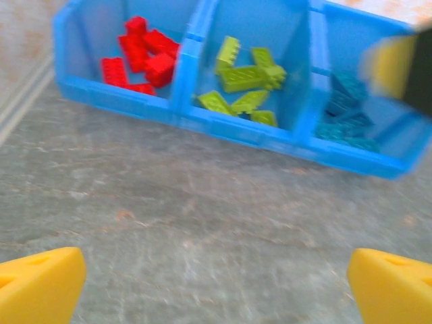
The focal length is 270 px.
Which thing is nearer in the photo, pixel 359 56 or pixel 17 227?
pixel 17 227

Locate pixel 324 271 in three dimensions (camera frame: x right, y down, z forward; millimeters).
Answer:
(131, 128, 310)

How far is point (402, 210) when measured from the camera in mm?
372

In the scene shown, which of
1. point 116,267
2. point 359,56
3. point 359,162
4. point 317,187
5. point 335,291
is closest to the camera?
point 116,267

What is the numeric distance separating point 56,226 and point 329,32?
47.9cm

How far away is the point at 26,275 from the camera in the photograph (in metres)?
0.070

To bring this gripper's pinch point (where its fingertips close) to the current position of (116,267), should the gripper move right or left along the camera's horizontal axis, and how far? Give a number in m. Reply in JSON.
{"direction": "left", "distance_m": 0.102}

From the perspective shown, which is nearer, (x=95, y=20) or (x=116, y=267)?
(x=116, y=267)

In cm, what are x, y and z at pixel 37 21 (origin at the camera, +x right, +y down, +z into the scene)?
(-29.4, -23.8, 44.2)

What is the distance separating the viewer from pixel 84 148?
338 mm

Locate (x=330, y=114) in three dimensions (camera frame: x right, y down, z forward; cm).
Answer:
(19.6, -8.1, 43.7)

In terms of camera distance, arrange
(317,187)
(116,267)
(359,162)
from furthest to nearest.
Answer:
(317,187) > (359,162) > (116,267)

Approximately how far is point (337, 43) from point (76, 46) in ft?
1.307

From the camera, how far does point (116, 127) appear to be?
361mm

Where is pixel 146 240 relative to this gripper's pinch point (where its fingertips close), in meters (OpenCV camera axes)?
(-0.075, 0.052, 0.202)

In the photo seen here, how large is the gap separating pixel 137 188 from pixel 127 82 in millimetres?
156

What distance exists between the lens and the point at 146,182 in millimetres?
330

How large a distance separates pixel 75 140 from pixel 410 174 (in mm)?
490

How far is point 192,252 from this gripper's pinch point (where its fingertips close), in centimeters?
21.5

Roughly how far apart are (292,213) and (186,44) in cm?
24.3

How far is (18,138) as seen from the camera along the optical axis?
0.330 metres

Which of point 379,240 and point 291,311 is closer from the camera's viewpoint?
point 291,311

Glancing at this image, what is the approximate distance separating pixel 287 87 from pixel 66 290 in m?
0.380

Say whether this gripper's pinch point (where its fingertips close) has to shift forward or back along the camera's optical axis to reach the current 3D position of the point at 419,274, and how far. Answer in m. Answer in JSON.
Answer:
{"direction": "back", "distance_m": 0.022}

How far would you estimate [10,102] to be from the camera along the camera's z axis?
365mm

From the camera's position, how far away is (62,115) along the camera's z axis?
1.169 ft

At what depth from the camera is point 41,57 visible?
0.448 meters
